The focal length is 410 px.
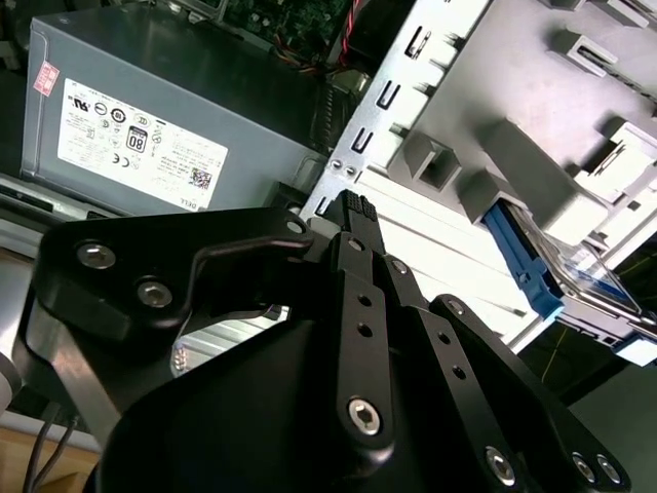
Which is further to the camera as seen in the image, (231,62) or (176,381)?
(231,62)

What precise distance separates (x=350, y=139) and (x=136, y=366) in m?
0.135

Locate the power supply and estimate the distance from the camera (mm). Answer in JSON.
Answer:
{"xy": [155, 135], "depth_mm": 195}

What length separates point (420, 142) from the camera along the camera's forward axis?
341 millimetres

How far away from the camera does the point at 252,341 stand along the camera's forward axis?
8.1cm

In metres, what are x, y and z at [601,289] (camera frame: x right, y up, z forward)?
(0.191, -0.031, 0.281)

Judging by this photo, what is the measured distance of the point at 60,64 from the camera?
17.8 cm

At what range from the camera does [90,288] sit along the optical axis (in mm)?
67

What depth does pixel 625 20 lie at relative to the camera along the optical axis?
0.283 meters

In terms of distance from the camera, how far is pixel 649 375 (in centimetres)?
158.9

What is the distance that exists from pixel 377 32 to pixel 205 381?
0.158 metres

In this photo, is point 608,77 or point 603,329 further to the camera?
point 608,77

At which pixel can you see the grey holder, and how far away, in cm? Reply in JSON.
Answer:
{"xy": [513, 154], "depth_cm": 30.7}

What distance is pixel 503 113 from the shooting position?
336mm

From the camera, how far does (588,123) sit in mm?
338

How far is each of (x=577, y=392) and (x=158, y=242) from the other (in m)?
2.161

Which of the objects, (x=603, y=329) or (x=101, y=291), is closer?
(x=101, y=291)

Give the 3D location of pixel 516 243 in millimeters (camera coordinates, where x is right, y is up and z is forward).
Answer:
(140, 0, 298)

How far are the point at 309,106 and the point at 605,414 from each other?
2.041m
